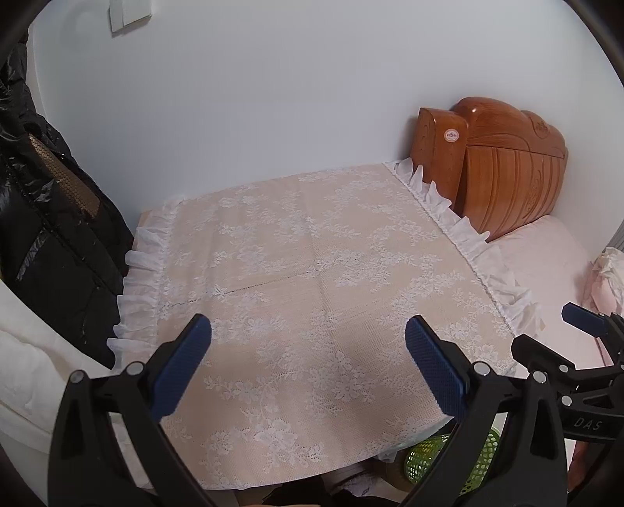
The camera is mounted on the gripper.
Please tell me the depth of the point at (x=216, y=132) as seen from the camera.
44.7 centimetres
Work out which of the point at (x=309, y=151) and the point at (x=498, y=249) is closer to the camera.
the point at (x=498, y=249)
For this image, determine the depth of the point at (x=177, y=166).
46.7 centimetres
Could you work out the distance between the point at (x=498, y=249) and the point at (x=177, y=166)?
72.5 centimetres
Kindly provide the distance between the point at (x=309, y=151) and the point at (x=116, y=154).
47.1 centimetres
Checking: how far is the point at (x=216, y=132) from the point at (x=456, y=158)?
60.5 centimetres
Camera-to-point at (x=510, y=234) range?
85.9 centimetres
